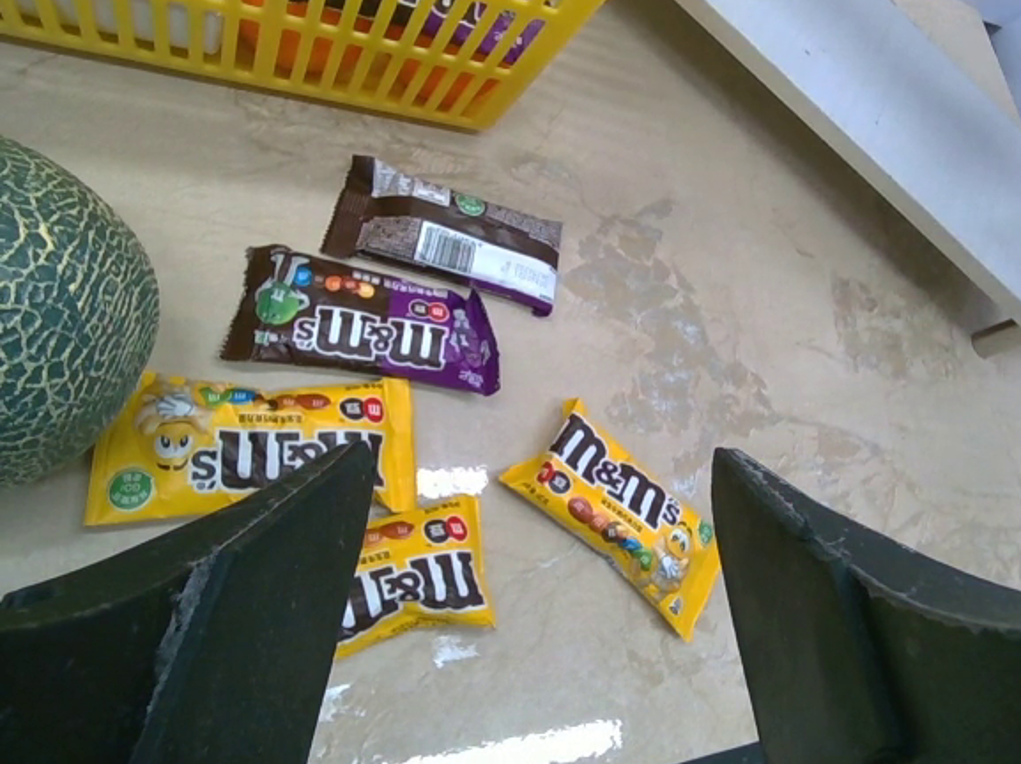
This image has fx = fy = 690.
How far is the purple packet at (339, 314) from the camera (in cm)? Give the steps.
Actual size ≈ 12.1 cm
Opposite edges: (241, 301), (493, 335)
Size in pixels = √((493 − 241)² + (335 − 301)²) = 254 px
Distance from the camera = focal length × actual size ÷ size in pixels = 690 × 12.1 ÷ 254 = 32.9 cm
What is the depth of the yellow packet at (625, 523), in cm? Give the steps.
Actual size ≈ 4.8 cm
Opposite edges: (600, 553), (659, 485)
Size in pixels = √((659 − 600)² + (553 − 485)²) = 90 px
Distance from the camera = focal length × actual size ÷ size in pixels = 690 × 4.8 ÷ 90 = 36.8 cm
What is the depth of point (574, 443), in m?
0.359
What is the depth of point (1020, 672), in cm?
4.9
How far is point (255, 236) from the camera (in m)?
0.340
